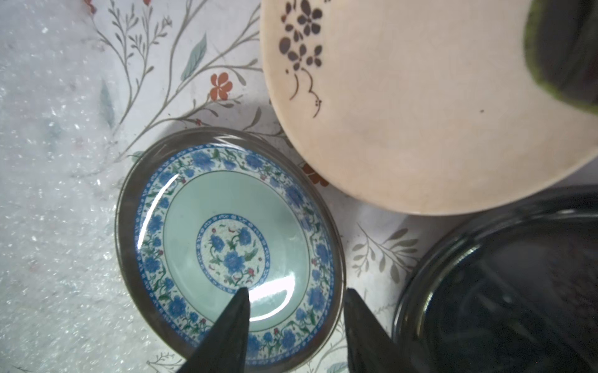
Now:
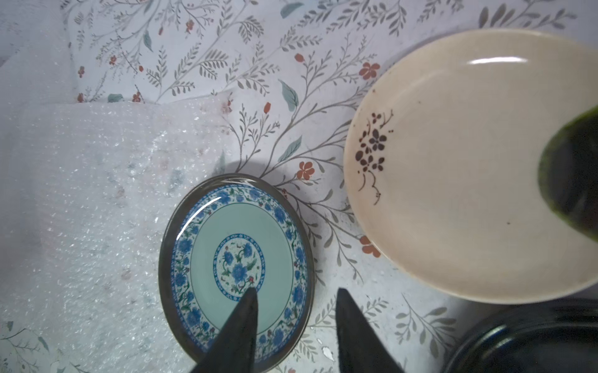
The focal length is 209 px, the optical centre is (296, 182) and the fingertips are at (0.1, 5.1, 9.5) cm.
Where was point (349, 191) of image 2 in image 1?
[276, 101]
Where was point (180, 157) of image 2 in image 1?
[41, 98]
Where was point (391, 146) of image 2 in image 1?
[331, 25]
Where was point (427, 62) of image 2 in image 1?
out of view
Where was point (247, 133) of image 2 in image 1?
[128, 43]
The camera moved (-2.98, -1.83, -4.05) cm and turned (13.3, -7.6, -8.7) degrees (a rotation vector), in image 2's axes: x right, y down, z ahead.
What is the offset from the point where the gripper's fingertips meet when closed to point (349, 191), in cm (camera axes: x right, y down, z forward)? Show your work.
In image 1: (276, 101)
Lens distortion: small, but non-square pixels can throw off triangulation
Estimated depth ≈ 15.0 cm
Right of the camera = (x - centre x) · depth / focal length = (349 - 296) · 15.0 / 209 = 3.8 cm
Down from the camera = (y - centre y) · depth / focal length = (191 - 182) · 15.0 / 209 = 0.6 cm
Offset = (right, down, depth) - fingertips = (3.8, 0.6, 15.0) - (0.1, 5.1, 9.5) = (3.7, -4.5, 5.5) cm
If I closed now, would that point be between the fingertips? no
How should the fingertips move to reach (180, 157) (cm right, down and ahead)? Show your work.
In image 1: (41, 98)
Lens distortion: small
With the camera's turn undone = (41, 98) rotated by (-13.3, 7.6, 8.7) degrees = (124, 129)
Parallax in x = 124 - 180 = -56 px
Pixels from centre = 124 - 296 = -172 px
Depth = (focal length · move right - pixels from centre · move ahead) / parallax = (209 · (-2.98) - (-172) · (-4.05)) / (-56) = (-622.82 - 696.6) / (-56) = -1319.42 / (-56) = 23.6 cm
Right of the camera = (x - centre x) · depth / focal length = (180 - 296) · 23.6 / 209 = -13.1 cm
Down from the camera = (y - centre y) · depth / focal length = (157 - 182) · 23.6 / 209 = -2.8 cm
Offset = (right, down, depth) - fingertips = (-13.1, -2.8, 23.6) - (0.1, 5.1, 9.5) = (-13.2, -7.9, 14.1) cm
If I closed now, would that point be between the fingertips? no
